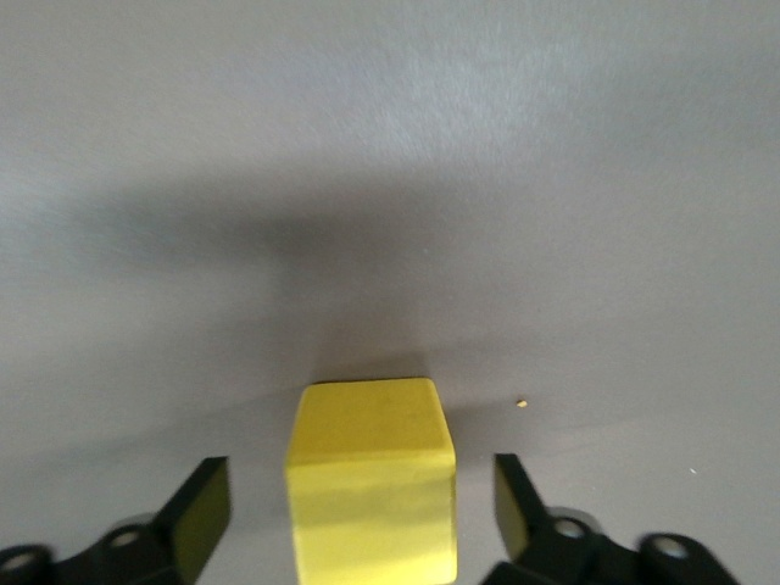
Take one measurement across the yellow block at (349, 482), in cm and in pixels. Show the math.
Real size ≈ 4.5 cm
Edge pixels: (288, 483), (454, 481)
Size in pixels = sqrt((454 - 288)^2 + (483 - 481)^2) = 166 px
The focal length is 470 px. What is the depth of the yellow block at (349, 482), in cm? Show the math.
Distance from the camera = focal length * real size / size in pixels = 470 * 4.5 / 166 = 12.7 cm
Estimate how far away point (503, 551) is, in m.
0.204
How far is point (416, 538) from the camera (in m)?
0.132
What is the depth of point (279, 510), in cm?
19.2
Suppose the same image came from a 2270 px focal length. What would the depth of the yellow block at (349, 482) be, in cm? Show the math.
Distance from the camera = focal length * real size / size in pixels = 2270 * 4.5 / 166 = 61.5 cm
